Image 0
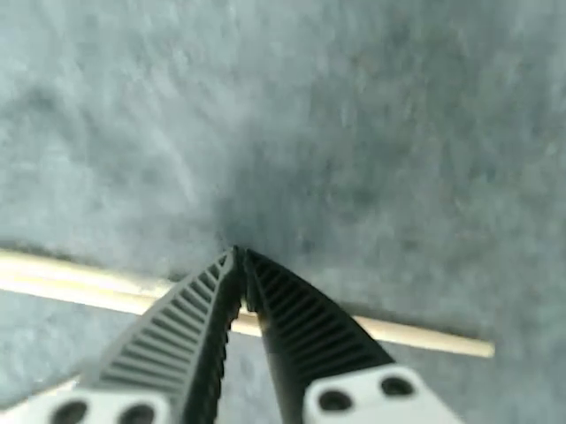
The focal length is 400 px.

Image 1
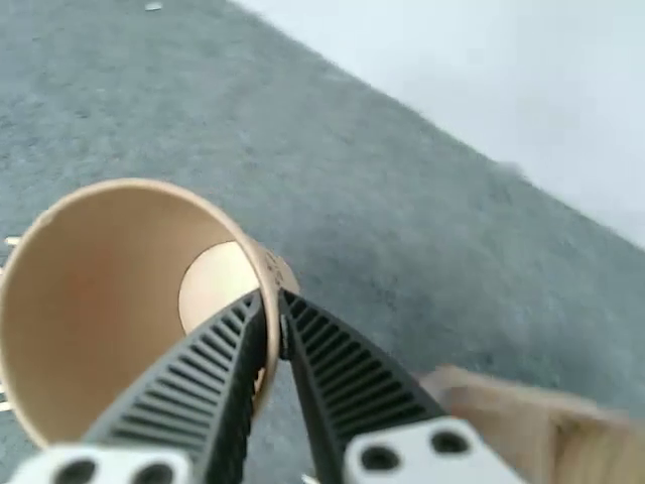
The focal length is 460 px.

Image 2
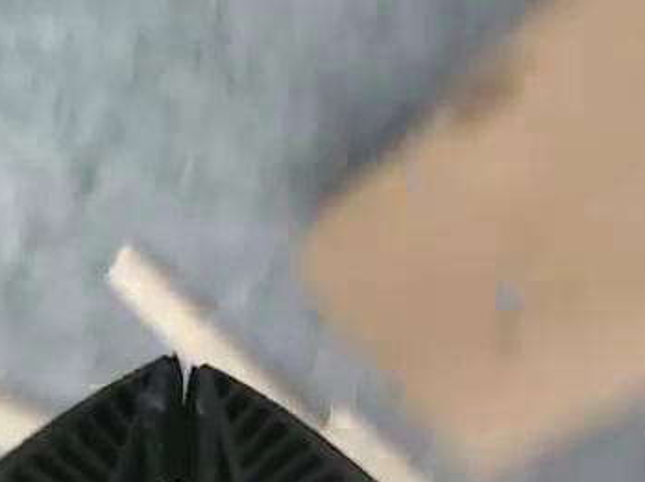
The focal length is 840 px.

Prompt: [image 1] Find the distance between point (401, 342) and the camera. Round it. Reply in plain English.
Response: It's roughly 36 centimeters from the lens.

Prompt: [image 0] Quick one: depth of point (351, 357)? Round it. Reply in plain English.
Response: I'd estimate 9 centimeters.

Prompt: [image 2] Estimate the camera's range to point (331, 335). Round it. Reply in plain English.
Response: The depth is 18 centimeters.

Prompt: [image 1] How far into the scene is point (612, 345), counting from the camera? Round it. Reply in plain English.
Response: Somewhere near 39 centimeters.

